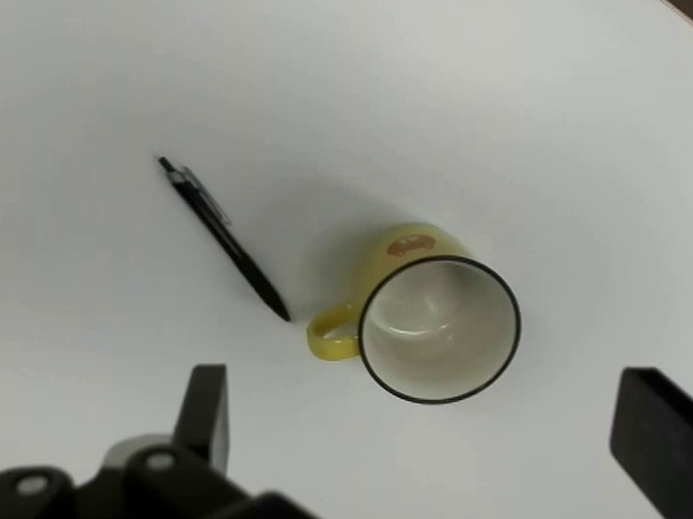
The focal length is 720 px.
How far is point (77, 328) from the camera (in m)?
0.517
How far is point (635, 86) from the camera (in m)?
0.461
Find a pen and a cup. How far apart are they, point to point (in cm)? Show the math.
Pen: at (227, 241), depth ~ 48.7 cm
Cup: at (384, 262), depth ~ 43.7 cm
Gap in the image plane ~ 10.1 cm
Depth gap = 48.7 - 43.7 = 5.0 cm
Straight-line distance = sqrt(gap in the image plane**2 + depth gap**2) = sqrt(10.1**2 + 5.0**2) = 11.3 cm
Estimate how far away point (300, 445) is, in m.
0.559
